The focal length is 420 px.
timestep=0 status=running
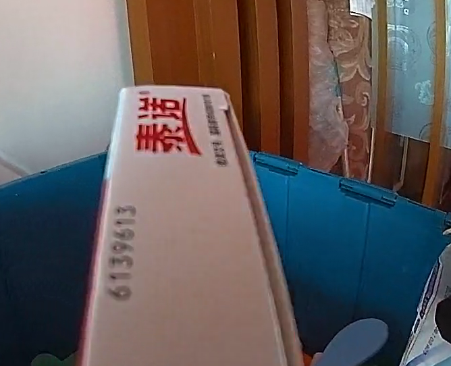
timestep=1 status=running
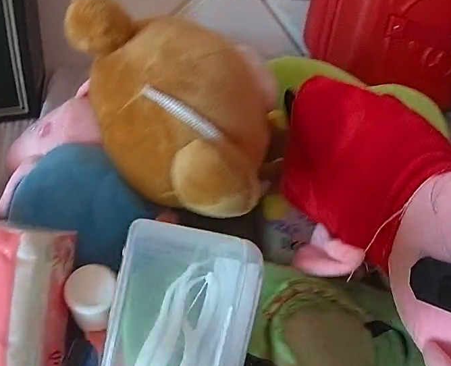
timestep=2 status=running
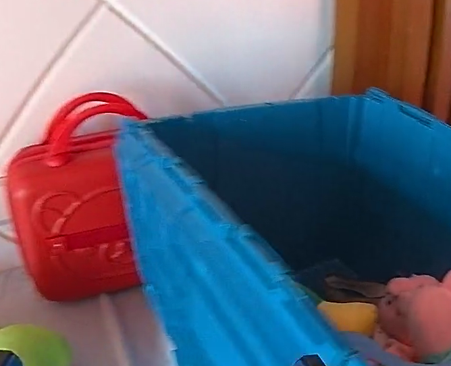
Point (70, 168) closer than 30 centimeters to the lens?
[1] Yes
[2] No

2

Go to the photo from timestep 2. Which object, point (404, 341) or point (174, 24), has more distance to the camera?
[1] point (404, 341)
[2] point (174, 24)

2

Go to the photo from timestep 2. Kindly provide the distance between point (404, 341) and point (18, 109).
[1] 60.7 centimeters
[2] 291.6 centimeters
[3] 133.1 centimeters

1

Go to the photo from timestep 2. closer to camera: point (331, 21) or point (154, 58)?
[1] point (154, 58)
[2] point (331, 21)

1

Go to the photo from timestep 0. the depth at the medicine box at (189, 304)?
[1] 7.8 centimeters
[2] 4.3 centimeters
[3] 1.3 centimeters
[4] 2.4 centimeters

1

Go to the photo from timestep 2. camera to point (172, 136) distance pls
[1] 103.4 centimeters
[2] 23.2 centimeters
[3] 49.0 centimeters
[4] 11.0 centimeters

3

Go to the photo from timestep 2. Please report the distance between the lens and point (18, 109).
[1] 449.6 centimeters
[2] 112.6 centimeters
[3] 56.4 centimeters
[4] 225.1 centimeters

3

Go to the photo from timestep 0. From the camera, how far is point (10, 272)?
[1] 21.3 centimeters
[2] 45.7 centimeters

2

